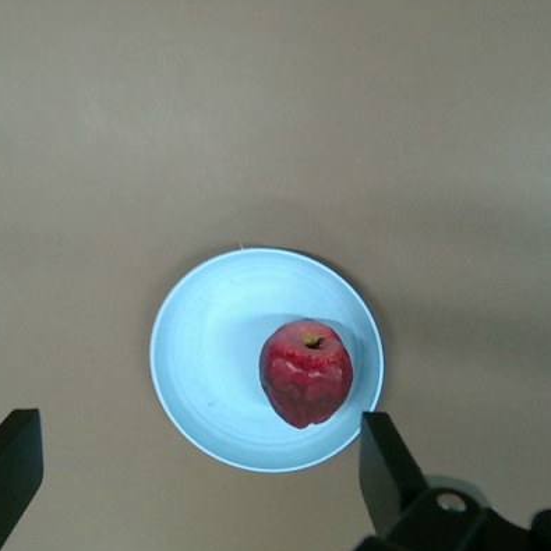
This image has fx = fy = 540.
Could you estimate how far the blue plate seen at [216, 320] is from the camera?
about 48.1 centimeters
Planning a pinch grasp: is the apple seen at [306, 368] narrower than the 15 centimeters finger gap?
yes
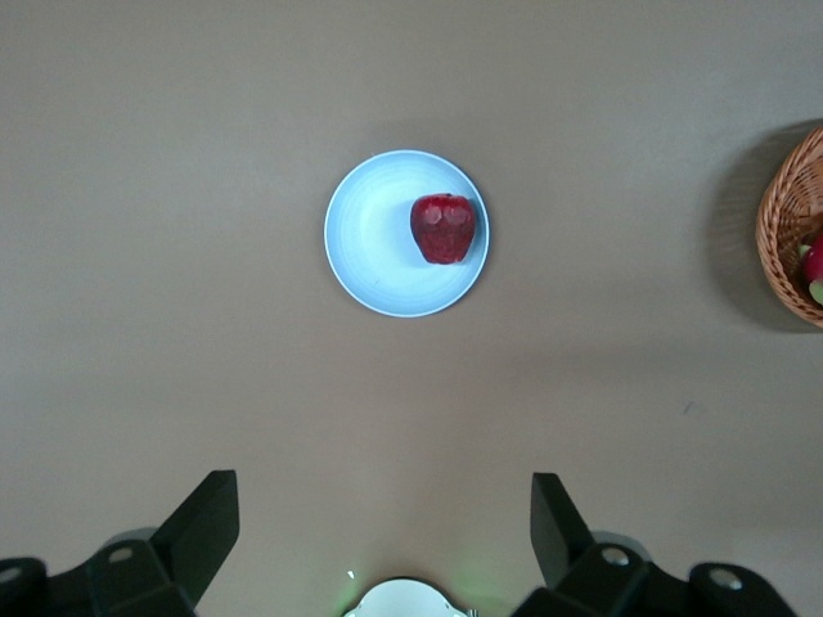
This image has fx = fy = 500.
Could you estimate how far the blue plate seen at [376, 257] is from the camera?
about 62.2 centimeters
